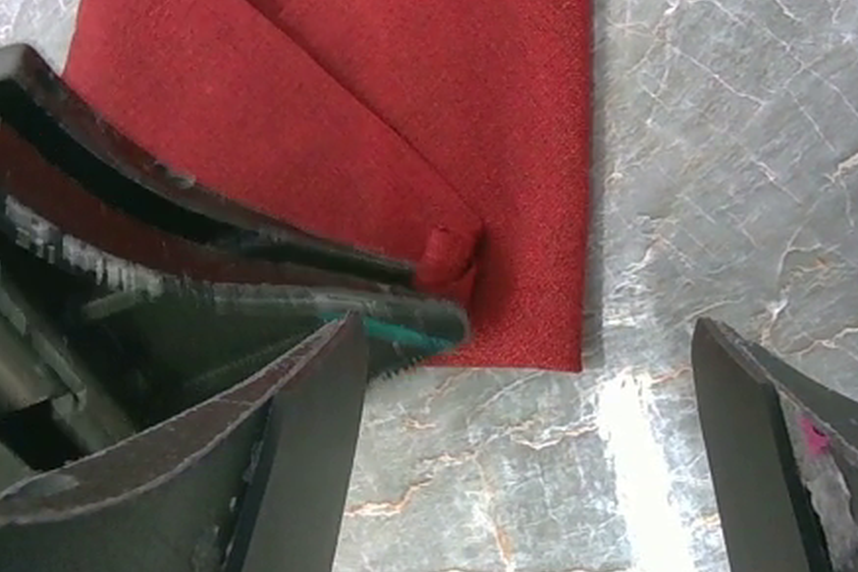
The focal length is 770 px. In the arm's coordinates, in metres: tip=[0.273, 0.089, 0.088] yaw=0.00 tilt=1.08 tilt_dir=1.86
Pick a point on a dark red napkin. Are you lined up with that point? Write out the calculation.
Dark red napkin: at (334, 12)
Going straight down, the gripper lands at: (657, 340)
Gap right in the image ~ -0.115 m
Gap up in the image ~ 0.117 m
Image right, in the arm's axes = (cos(yaw), sin(yaw)) = (cos(0.00), sin(0.00)) = (1.000, 0.000)
Image up, in the arm's axes = (-sin(yaw), cos(yaw)) = (0.000, 1.000)
Move = gap right * image right + gap up * image up = -0.115 * (1.000, 0.000) + 0.117 * (0.000, 1.000) = (-0.115, 0.117) m
Target = tip + move = (0.273, 0.089) + (-0.115, 0.117) = (0.158, 0.206) m
Distance to move = sqrt((-0.115)**2 + 0.117**2) = 0.164 m
Lined up (within 0.02 m)? 0.164 >= 0.02, so no
